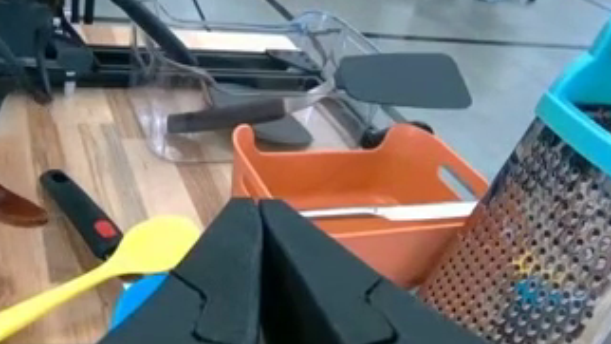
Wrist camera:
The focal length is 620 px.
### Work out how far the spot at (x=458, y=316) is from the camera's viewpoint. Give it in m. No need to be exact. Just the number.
0.44

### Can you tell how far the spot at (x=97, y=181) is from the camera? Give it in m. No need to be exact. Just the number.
0.52

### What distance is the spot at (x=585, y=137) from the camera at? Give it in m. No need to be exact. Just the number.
0.35

